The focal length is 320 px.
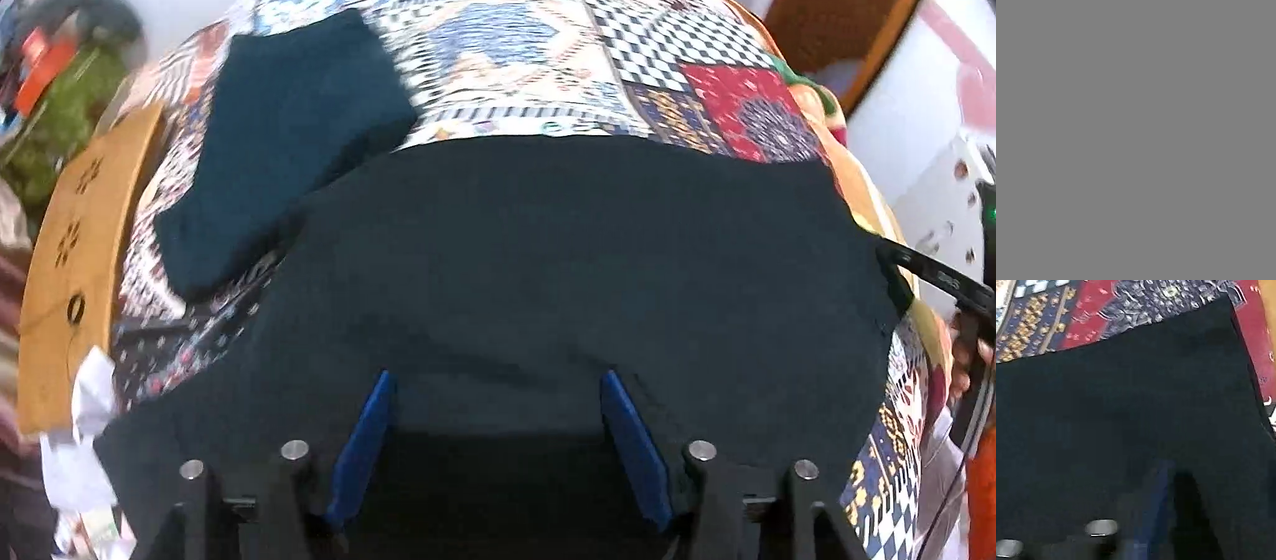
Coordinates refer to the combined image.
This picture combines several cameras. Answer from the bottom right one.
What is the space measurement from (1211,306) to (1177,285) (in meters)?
0.044

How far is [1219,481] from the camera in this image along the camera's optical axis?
0.154 m

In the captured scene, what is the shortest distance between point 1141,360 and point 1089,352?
4.7 centimetres

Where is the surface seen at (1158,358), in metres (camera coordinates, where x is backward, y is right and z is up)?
(-0.207, 0.014, 0.039)

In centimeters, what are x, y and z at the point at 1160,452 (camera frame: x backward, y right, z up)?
(-17.4, 1.3, -1.7)

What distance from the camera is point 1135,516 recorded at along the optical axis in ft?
0.293

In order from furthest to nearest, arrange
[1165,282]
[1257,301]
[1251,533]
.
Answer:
[1165,282] > [1257,301] > [1251,533]

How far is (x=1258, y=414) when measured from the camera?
0.164m

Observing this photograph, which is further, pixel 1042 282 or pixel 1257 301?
pixel 1042 282

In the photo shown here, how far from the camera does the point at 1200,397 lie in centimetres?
18.1

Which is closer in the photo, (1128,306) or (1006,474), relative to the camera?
(1006,474)

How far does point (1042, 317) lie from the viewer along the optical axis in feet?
1.000

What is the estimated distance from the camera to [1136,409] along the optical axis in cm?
19.1

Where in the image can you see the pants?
(1051,439)

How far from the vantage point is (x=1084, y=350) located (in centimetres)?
23.9

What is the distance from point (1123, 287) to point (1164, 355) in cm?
10.2

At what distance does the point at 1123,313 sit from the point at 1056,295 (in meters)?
0.103

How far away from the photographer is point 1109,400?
20.1cm
